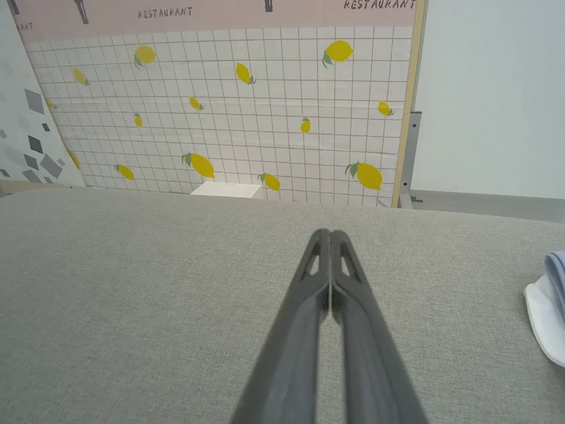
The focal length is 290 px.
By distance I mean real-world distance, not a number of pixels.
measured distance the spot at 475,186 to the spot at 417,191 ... 20.2 cm
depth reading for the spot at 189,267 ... 34.2 cm
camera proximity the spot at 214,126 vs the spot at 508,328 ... The spot at 508,328
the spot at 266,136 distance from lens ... 95.1 cm
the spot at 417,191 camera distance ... 107.4 cm
